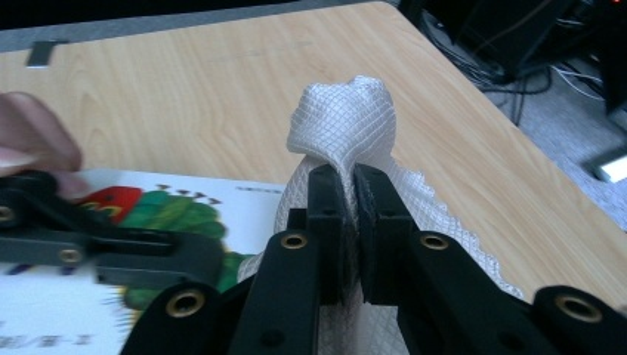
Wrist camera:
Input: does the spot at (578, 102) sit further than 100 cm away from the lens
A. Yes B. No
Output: A.
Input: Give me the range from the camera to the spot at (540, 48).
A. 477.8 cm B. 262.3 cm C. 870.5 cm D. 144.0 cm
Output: D.
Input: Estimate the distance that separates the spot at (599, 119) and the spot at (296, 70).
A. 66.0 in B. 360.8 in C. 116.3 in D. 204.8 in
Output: A.
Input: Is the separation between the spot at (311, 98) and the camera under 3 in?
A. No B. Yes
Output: A.
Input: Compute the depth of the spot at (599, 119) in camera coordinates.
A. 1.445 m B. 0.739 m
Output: A.
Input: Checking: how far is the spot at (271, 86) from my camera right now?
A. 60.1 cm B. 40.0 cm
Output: B.
